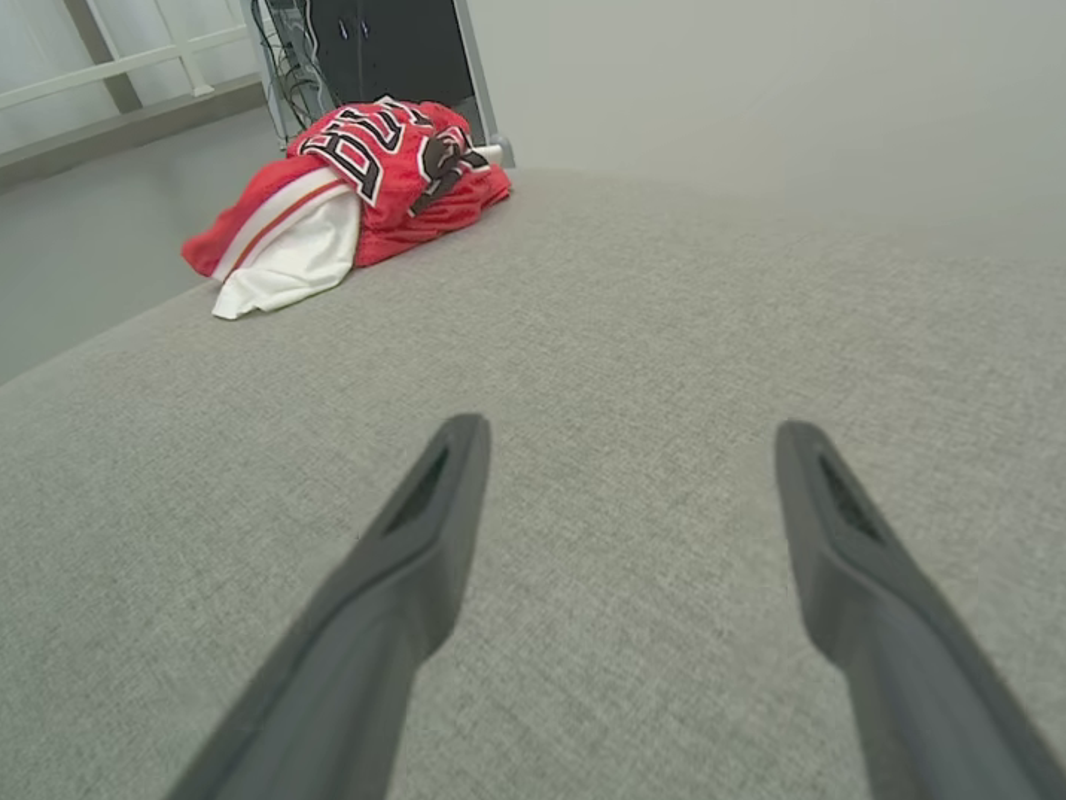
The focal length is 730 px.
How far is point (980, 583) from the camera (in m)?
0.182
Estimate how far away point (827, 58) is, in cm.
67.0
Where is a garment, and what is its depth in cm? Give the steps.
Location: (383, 182)
Edges: (306, 132), (367, 265)
Size in pixels = √((367 − 306)² + (265 − 132)²) = 146 px
Actual size ≈ 8.1 cm
Depth = focal length × actual size ÷ size in pixels = 730 × 8.1 ÷ 146 = 40.5 cm
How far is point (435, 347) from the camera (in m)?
0.320
